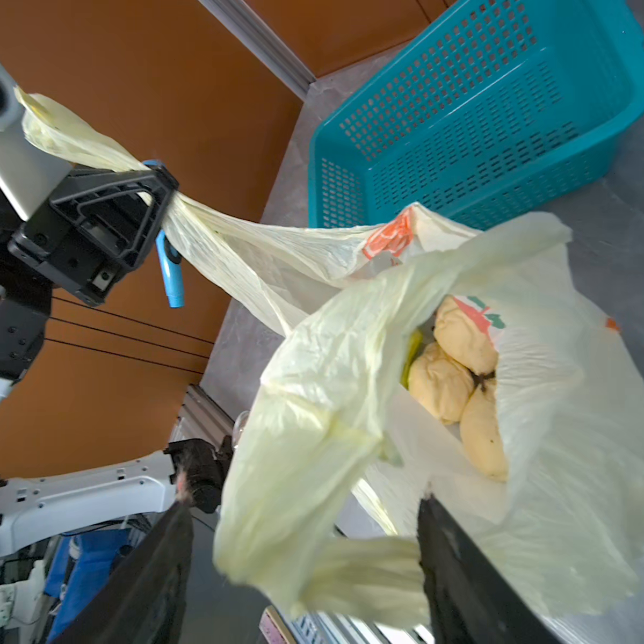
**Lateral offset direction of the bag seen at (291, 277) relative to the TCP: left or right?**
left

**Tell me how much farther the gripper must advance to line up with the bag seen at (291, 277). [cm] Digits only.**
17

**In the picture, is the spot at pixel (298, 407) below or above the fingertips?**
above

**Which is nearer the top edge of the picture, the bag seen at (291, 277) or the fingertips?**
the bag seen at (291, 277)

